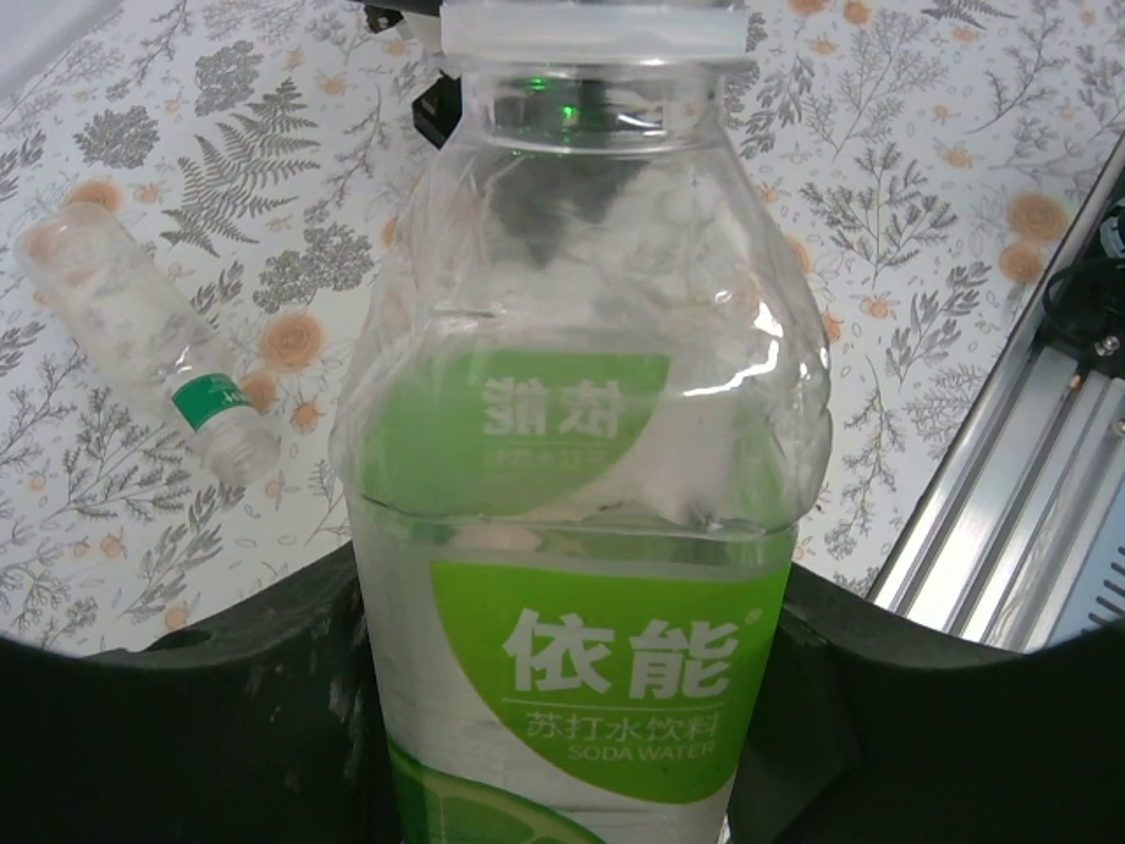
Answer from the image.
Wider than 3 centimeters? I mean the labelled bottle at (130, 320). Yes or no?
yes
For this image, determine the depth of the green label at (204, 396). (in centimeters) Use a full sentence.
The estimated depth of the green label at (204, 396) from the camera is 38.3 centimeters.
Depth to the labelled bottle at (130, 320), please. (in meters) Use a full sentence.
The camera sees the labelled bottle at (130, 320) at a depth of 0.391 meters.
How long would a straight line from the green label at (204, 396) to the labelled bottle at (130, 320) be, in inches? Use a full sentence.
The green label at (204, 396) and the labelled bottle at (130, 320) sit about 2.5 inches from each other.
